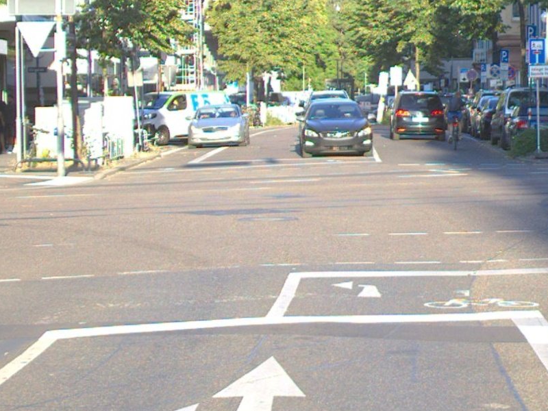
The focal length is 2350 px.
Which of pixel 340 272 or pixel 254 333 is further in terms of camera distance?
pixel 340 272

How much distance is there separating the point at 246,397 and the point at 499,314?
5.15 metres

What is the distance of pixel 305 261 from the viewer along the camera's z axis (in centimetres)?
2161

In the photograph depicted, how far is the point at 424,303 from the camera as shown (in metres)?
17.8

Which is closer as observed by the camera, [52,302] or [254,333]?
[254,333]

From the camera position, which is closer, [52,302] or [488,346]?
[488,346]

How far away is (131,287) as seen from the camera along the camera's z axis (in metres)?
19.7

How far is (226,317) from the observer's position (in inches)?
648

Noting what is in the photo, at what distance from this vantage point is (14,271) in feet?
70.4

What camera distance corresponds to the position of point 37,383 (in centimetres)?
1312

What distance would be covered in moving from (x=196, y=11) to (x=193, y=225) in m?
49.5

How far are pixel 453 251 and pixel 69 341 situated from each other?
337 inches

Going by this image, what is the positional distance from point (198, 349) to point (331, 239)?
10070 millimetres

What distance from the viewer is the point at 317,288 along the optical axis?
19064mm

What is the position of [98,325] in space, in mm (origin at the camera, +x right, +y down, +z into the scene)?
(-1201, 815, 16247)

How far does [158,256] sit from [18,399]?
34.2 ft

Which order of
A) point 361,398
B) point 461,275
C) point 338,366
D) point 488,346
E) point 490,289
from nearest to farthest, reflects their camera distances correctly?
point 361,398, point 338,366, point 488,346, point 490,289, point 461,275

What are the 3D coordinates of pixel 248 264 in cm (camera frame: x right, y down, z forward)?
(-23, 53, 2148)

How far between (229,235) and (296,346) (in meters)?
11.1

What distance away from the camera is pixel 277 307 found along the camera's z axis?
56.6ft

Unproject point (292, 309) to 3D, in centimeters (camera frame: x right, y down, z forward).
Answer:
(13, 75, 1700)

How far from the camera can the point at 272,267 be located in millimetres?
20769

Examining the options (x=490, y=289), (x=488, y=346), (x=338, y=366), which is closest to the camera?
(x=338, y=366)
